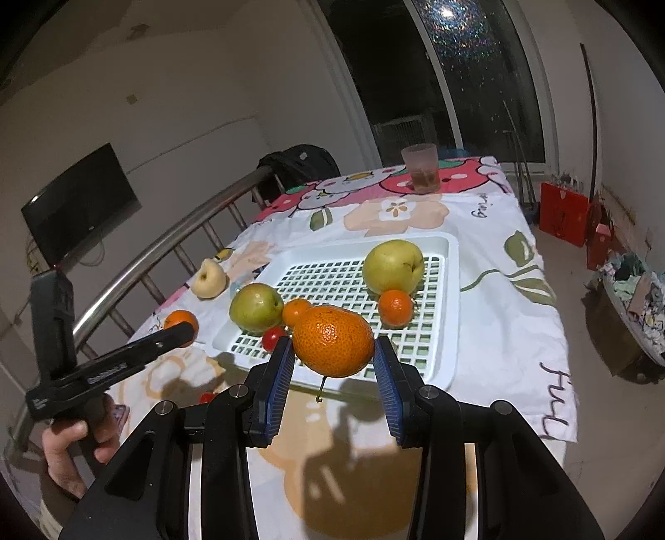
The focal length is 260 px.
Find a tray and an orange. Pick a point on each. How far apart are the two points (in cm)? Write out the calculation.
Tray: at (322, 274), depth ≈ 40.9 cm
Orange: at (333, 340), depth ≈ 10.4 cm
Offset in the image plane ≈ 3.3 cm
Depth offset = 40.9 - 10.4 = 30.5 cm
Straight-line distance = √(offset in the image plane² + depth offset²) = √(3.3² + 30.5²) = 30.7 cm
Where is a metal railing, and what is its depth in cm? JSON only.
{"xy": [137, 272], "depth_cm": 56.2}
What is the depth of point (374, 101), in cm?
173.2
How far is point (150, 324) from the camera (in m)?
0.47
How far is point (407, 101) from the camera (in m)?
1.61
